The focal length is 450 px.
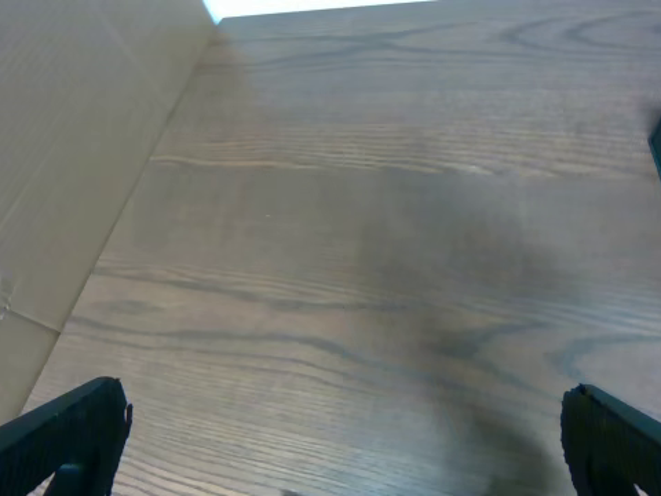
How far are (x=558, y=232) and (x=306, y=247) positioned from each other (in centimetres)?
28.7

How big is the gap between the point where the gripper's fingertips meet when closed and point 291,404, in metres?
0.386

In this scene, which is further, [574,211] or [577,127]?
[577,127]

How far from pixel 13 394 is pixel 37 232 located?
19.3cm

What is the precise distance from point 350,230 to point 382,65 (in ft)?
0.954

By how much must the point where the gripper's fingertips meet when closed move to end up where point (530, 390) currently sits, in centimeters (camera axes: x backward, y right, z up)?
(-31.4, 18.5, -9.9)

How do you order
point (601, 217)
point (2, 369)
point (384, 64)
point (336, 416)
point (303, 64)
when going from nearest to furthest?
point (336, 416)
point (601, 217)
point (2, 369)
point (384, 64)
point (303, 64)

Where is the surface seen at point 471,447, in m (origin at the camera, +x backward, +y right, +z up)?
(-0.397, 0.127, -0.179)

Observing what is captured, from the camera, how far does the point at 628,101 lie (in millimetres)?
532

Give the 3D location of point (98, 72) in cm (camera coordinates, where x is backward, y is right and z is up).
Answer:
(-61.1, -31.3, 23.7)

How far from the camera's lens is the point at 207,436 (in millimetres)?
462

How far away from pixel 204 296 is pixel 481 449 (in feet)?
1.146

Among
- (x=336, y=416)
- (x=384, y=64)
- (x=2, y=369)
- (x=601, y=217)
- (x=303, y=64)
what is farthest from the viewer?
(x=303, y=64)

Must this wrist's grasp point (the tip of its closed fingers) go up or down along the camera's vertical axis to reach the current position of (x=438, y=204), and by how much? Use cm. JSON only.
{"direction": "up", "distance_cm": 8.6}

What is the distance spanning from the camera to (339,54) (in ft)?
2.335

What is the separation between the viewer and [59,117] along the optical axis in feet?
1.852

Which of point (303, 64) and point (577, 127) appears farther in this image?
point (303, 64)

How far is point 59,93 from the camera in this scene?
56.0cm

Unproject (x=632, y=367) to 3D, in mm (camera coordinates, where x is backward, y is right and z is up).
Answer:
(-396, 276, -109)

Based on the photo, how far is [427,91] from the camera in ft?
2.049

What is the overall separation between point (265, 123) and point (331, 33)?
20.6cm

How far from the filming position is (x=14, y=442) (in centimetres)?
6.6

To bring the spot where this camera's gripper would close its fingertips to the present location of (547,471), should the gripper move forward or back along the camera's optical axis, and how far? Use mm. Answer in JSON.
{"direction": "forward", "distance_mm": 278}

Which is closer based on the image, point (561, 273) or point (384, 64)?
point (561, 273)

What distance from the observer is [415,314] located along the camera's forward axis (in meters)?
0.473

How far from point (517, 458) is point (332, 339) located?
0.207 meters

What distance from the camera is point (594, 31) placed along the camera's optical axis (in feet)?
1.961
